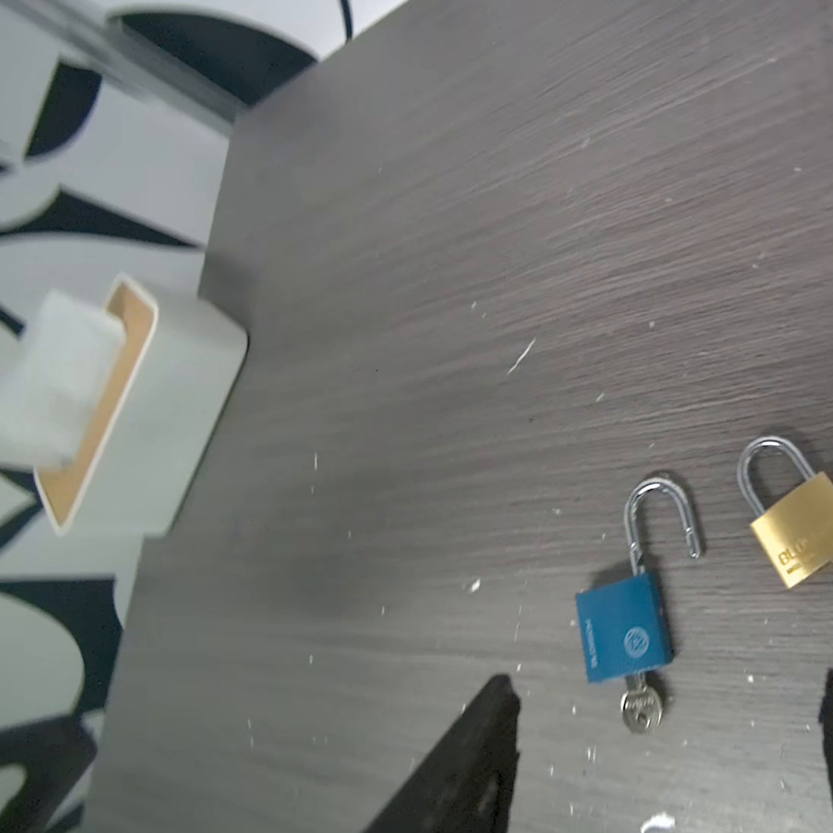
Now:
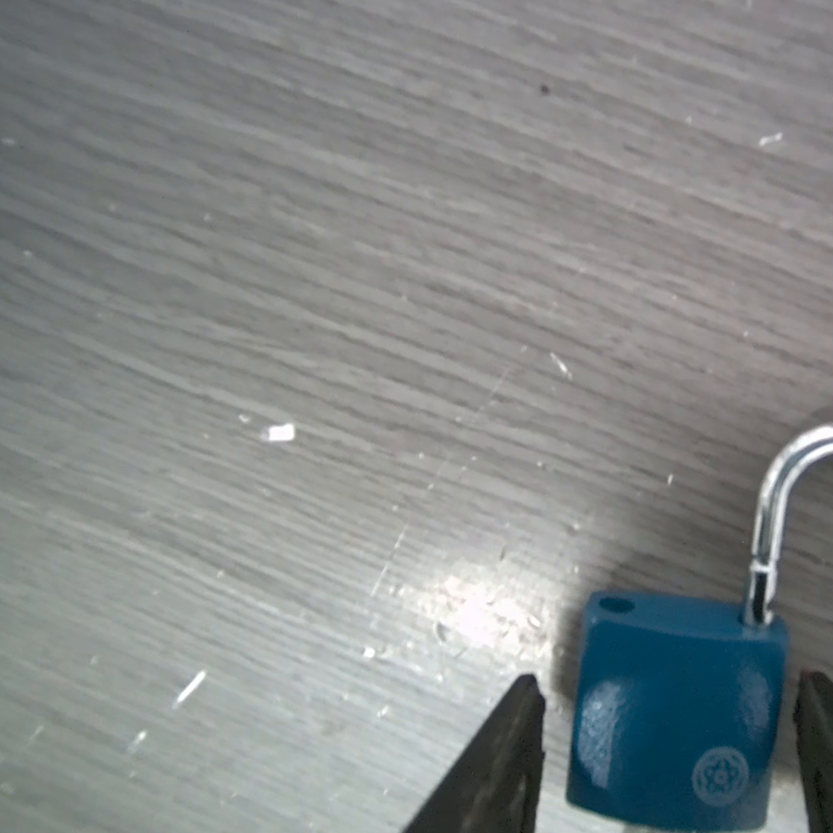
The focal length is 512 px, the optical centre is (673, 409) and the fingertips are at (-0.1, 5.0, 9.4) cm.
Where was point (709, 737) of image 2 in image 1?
[627, 626]
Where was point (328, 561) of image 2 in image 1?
[498, 632]
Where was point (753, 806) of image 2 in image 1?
[656, 652]
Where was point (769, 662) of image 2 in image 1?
[645, 585]
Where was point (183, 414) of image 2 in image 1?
[445, 594]
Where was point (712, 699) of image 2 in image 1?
[625, 609]
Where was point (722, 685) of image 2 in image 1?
[626, 601]
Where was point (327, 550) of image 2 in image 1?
[497, 627]
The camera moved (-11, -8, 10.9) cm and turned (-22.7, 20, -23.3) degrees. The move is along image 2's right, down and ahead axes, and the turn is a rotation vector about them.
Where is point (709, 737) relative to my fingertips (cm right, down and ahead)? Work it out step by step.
Match in image 1: (627, 626)
Lens distortion: small
Corrected for the turn = (627, 626) rotated by (22.7, -20, 23.3) degrees = (399, 352)
Disparity in y = 352 - 737 = -385 px
Pixels from centre = 352 - 409 = -57 px
Depth = (focal length * move down - pixels from centre * move ahead) / disparity = (512 * (-8) - (-57) * 10.9) / (-385) = (-4096 - (-621.3)) / (-385) = -3474.7 / (-385) = 9.0 cm
Right of the camera ~ 0.7 cm
Down from the camera ~ 5.4 cm
Offset = (right, down, depth) - fingertips = (0.7, 5.4, 9.0) - (-0.1, 5.0, 9.4) = (0.8, 0.4, -0.4) cm
Between the fingers? yes
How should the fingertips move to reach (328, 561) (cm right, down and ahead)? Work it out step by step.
Match in image 1: (498, 632)
Lens distortion: small
Corrected for the turn = (498, 632) rotated by (22.7, -20, 23.3) degrees = (235, 305)
Disparity in y = 305 - 561 = -256 px
Pixels from centre = 305 - 409 = -104 px
Depth = (focal length * move down - pixels from centre * move ahead) / disparity = (512 * (-8) - (-104) * 10.9) / (-256) = (-4096 - (-1133.6)) / (-256) = -2962.4 / (-256) = 11.6 cm
Right of the camera ~ -7.8 cm
Down from the camera ~ 3.2 cm
Offset = (right, down, depth) - fingertips = (-7.8, 3.2, 11.6) - (-0.1, 5.0, 9.4) = (-7.7, -1.8, 2.2) cm
Between the fingers? no
